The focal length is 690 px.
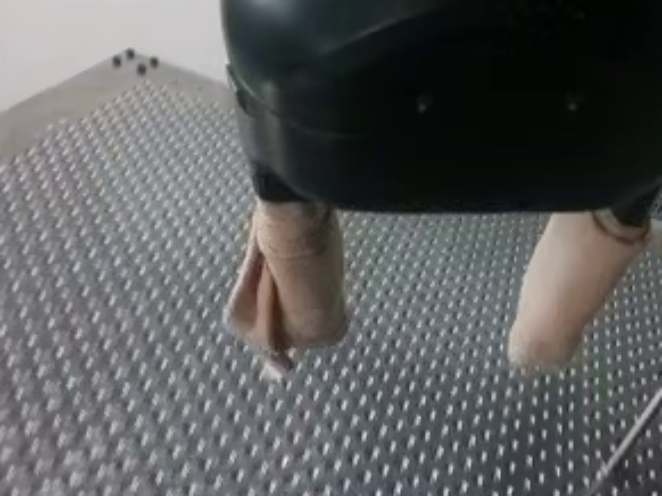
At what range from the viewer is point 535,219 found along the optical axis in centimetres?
73.3

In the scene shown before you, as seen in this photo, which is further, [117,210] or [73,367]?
[117,210]

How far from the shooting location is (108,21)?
111.0cm

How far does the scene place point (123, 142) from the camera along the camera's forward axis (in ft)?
2.264

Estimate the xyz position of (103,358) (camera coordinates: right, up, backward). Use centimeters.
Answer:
(-14.7, -7.2, -46.5)

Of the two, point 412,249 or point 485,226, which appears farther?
point 485,226

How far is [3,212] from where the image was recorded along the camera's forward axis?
0.569m

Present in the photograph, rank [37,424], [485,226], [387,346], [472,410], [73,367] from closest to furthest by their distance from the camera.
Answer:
[37,424] < [73,367] < [472,410] < [387,346] < [485,226]

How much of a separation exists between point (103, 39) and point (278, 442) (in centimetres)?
85.0

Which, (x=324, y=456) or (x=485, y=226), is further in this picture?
(x=485, y=226)

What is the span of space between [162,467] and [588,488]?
27.7 centimetres

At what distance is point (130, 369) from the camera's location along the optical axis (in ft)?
1.511

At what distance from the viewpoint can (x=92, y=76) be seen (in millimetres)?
789

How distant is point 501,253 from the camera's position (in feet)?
2.185

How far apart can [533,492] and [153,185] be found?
16.31 inches

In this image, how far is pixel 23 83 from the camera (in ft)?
3.309

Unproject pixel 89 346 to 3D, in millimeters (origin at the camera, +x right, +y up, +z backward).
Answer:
(-157, -65, -470)

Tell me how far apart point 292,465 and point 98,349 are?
152mm

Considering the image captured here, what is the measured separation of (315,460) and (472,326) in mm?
200

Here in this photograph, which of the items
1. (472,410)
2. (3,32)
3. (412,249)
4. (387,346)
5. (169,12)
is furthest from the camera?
(169,12)

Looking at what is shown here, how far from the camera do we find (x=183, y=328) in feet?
1.638

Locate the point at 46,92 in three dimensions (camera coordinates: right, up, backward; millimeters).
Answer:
(-286, 157, -741)

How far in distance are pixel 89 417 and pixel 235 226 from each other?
0.232m
